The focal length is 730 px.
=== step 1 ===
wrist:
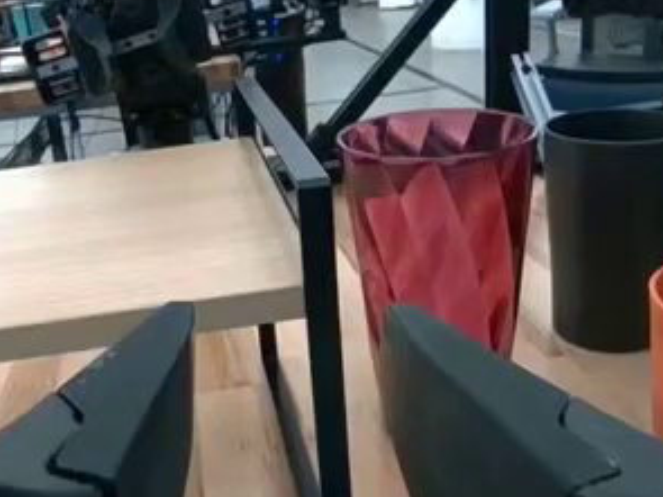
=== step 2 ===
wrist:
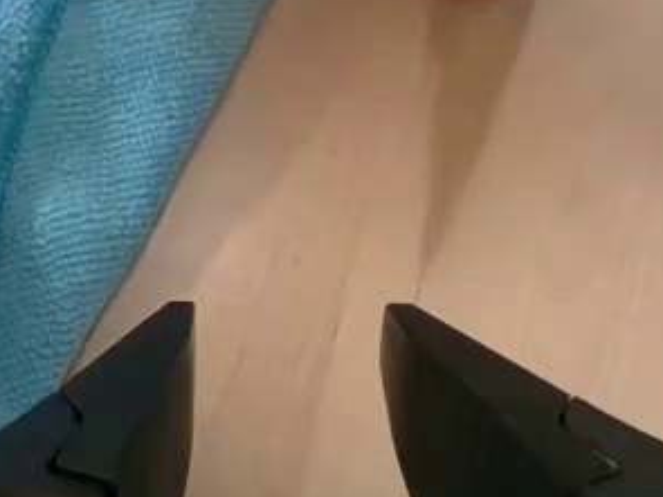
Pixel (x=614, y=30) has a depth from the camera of 0.224 m.
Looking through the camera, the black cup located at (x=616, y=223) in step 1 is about 0.418 m away.
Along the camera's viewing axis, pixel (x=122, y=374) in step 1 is 0.079 m out.
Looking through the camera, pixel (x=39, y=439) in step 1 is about 0.064 m away.
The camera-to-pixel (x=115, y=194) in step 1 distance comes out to 0.324 m.
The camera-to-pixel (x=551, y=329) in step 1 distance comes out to 0.482 m.
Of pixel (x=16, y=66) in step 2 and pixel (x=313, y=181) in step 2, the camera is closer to pixel (x=16, y=66) in step 2.
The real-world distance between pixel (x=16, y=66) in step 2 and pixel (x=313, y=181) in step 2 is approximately 0.073 m.
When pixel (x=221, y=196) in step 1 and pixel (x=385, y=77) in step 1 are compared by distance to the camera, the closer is pixel (x=221, y=196) in step 1.
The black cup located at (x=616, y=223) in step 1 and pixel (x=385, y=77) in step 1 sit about 0.371 m from each other.
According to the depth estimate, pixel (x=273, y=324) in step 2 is 0.162 m from the camera.
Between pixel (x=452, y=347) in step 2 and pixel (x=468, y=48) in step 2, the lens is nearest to pixel (x=452, y=347) in step 2.
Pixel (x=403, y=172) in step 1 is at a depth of 0.300 m.
